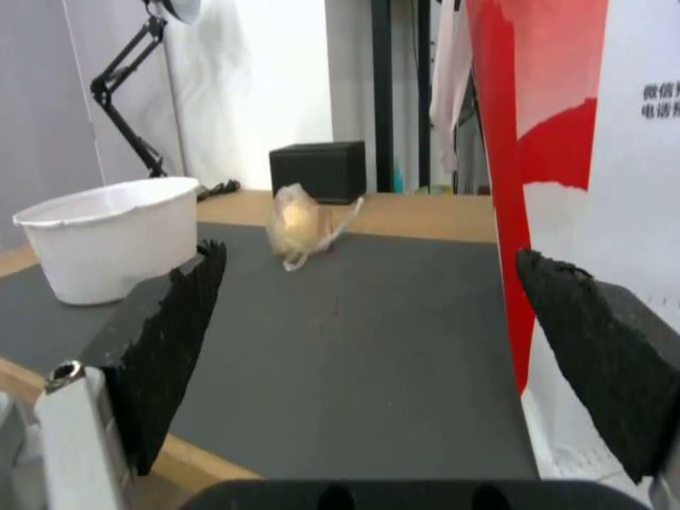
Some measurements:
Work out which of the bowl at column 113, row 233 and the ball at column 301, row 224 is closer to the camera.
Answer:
That would be the bowl.
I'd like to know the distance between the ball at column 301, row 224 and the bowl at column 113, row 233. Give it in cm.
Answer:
approx 24.2 cm
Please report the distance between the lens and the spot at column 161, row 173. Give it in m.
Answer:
It's 0.936 m away.
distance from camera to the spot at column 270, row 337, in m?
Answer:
The camera is 0.373 m from the spot at column 270, row 337.
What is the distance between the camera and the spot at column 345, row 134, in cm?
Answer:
Roughly 94.8 cm from the viewpoint.
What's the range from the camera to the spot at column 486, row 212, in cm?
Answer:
It's about 66.2 cm away.
